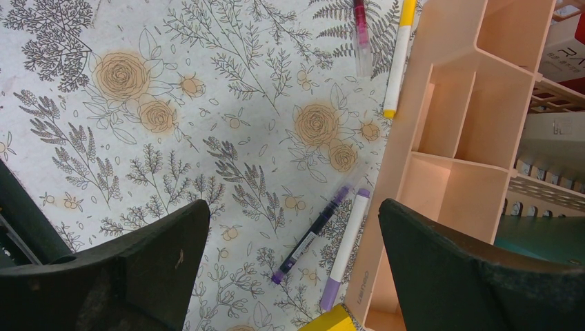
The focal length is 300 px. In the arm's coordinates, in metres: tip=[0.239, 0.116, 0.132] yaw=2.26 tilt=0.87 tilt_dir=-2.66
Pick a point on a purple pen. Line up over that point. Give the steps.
Purple pen: at (358, 170)
Going straight down, the gripper lands at: (262, 185)
Gap right in the picture ≈ 0.095 m
Gap up in the picture ≈ 0.013 m
Picture right, in the arm's axes = (cos(yaw), sin(yaw)) = (cos(2.26), sin(2.26)) = (-0.636, 0.772)
Picture up, in the arm's axes = (-sin(yaw), cos(yaw)) = (-0.772, -0.636)
Move = gap right * picture right + gap up * picture up = 0.095 * (-0.636, 0.772) + 0.013 * (-0.772, -0.636) = (-0.070, 0.065) m
Goal = tip + move = (0.239, 0.116) + (-0.070, 0.065) = (0.169, 0.181) m
Length of the move = sqrt((-0.070)^2 + 0.065^2) = 0.096 m
Lined up to begin with (within 0.02 m)? 0.096 >= 0.02, so no
